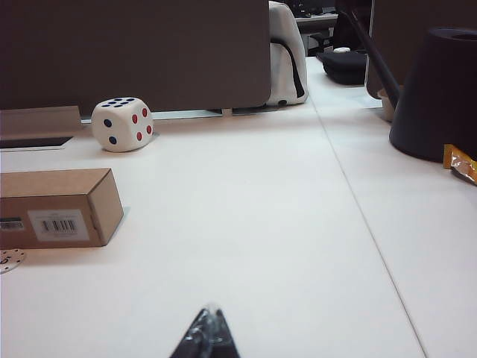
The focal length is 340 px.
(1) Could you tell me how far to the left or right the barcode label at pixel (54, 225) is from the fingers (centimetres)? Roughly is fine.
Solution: 20 centimetres left
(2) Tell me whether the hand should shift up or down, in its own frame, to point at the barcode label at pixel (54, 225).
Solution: down
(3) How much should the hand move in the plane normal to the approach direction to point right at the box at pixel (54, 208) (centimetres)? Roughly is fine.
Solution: 20 centimetres left, 13 centimetres down
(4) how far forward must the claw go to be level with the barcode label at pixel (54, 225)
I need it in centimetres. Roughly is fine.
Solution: approx. 22 centimetres
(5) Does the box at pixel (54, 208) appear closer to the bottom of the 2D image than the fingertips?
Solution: no
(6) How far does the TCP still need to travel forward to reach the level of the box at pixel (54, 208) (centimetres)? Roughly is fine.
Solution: approx. 23 centimetres
